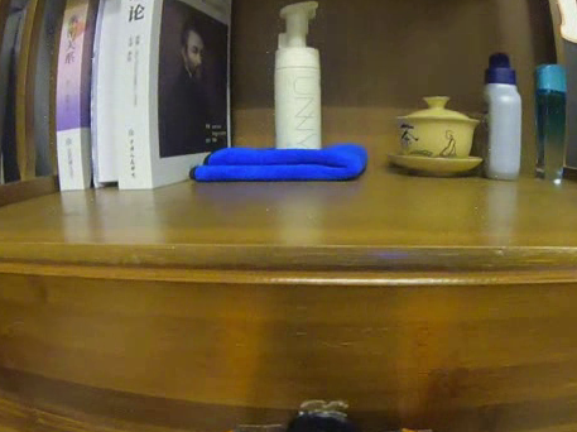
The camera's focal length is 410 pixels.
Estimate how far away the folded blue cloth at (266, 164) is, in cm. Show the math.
Actual size ~ 14.3 cm
Edge pixels: (196, 166), (366, 162)
Size in the image = sqrt((366 - 196)**2 + (166 - 162)**2) = 170 px
Distance = focal length * actual size / size in the image = 410 * 14.3 / 170 = 34.5 cm
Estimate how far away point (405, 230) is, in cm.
15.2
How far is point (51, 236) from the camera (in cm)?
15.1
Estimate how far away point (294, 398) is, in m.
0.134
